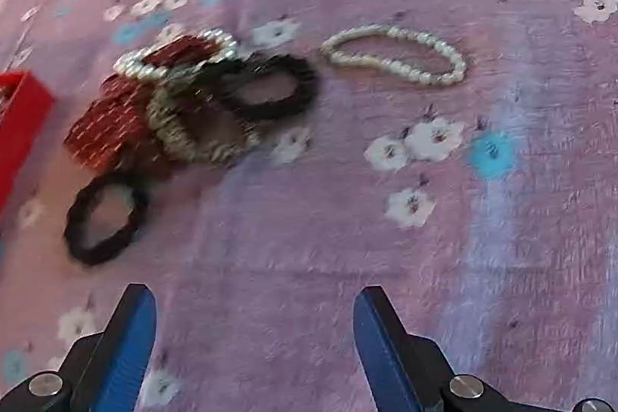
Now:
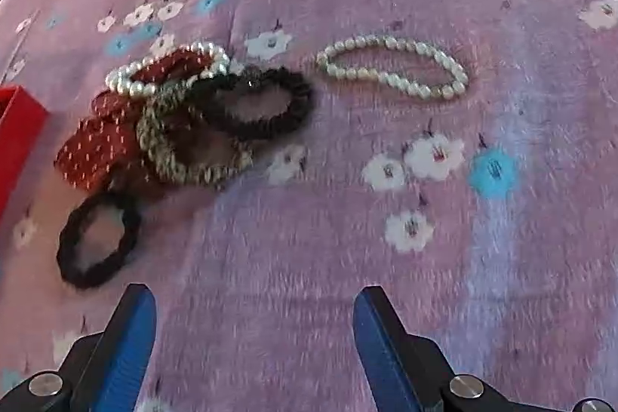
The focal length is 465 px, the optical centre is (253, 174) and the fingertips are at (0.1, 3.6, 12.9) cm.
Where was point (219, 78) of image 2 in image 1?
[226, 64]
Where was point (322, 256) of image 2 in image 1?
[327, 231]
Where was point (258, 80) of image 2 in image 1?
[264, 66]
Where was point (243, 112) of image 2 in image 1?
[250, 95]
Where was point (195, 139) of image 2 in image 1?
[203, 121]
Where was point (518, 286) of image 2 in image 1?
[515, 261]
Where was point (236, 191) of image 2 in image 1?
[242, 170]
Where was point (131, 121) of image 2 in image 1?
[141, 103]
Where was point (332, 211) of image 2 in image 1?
[336, 189]
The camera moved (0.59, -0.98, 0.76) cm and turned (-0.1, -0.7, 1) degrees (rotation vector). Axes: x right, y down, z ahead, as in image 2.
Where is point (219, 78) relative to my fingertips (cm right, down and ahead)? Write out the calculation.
In image 1: (226, 64)
Lens distortion: too large to triangulate
Depth by eye ≈ 24.2 cm
Right of the camera = (x - centre x) * depth / focal length = (219 - 253) * 24.2 / 465 = -1.8 cm
Down from the camera = (y - centre y) * depth / focal length = (78 - 174) * 24.2 / 465 = -5.0 cm
From the fingertips = (right, down, depth) - fingertips = (-1.8, -5.0, 24.2) - (0.1, 3.6, 12.9) = (-1.9, -8.6, 11.3) cm
Is that point where the fingertips would close? no
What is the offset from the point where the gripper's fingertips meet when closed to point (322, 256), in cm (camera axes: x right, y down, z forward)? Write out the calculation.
In image 1: (327, 231)
Lens distortion: small
Without the rotation = (327, 231) rotated by (0.1, 0.7, -1) degrees = (334, 229)
Disparity in y = 229 - 256 = -27 px
Pixels from centre = 229 - 174 = 55 px
Depth = (focal length * move down - pixels from centre * move ahead) / disparity = (465 * (-0.98) - 55 * 0.76) / (-27) = (-455.7 - 41.8) / (-27) = -497.5 / (-27) = 18.4 cm
Right of the camera = (x - centre x) * depth / focal length = (322 - 253) * 18.4 / 465 = 2.7 cm
Down from the camera = (y - centre y) * depth / focal length = (256 - 174) * 18.4 / 465 = 3.2 cm
From the fingertips = (right, down, depth) - fingertips = (2.7, 3.2, 18.4) - (0.1, 3.6, 12.9) = (2.6, -0.4, 5.5) cm
Is that point where the fingertips would close? no
